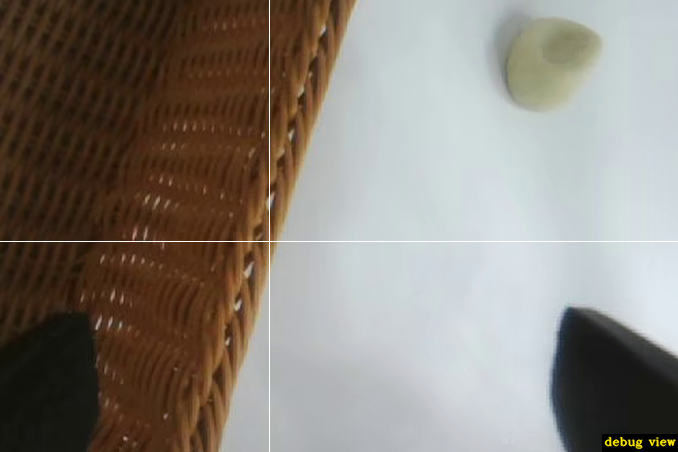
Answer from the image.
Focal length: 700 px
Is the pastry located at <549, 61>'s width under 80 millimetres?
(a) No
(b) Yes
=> b
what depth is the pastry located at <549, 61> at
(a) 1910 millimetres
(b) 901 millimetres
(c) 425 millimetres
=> c
